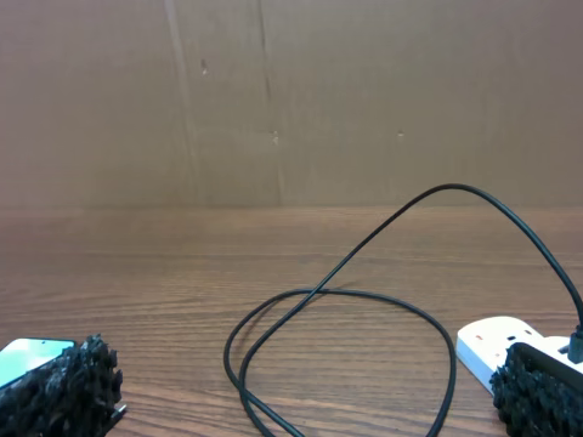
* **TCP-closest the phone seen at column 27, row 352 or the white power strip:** The white power strip
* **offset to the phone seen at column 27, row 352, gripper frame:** Left: 0.269 m, down: 0.195 m, forward: 0.205 m
